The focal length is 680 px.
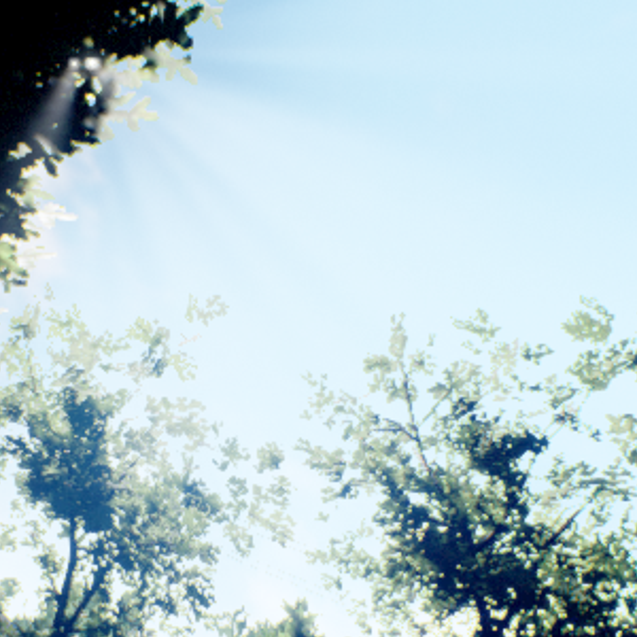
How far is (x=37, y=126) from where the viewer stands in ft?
23.1

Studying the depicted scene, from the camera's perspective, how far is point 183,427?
20.0m

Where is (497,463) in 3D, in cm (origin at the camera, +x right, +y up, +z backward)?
(561, -487, -2257)

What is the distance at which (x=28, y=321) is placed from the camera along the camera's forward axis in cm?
2132

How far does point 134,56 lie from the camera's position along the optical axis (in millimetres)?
8345

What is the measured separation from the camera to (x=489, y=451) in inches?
831

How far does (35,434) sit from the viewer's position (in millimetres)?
20672

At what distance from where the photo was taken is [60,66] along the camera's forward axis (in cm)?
800

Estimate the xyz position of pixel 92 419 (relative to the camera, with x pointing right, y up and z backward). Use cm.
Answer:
(-701, -315, -1993)

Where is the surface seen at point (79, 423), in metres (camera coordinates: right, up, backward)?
(-7.41, -3.28, -19.88)

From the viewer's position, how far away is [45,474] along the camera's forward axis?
2063 cm

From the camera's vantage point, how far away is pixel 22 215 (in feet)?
24.7
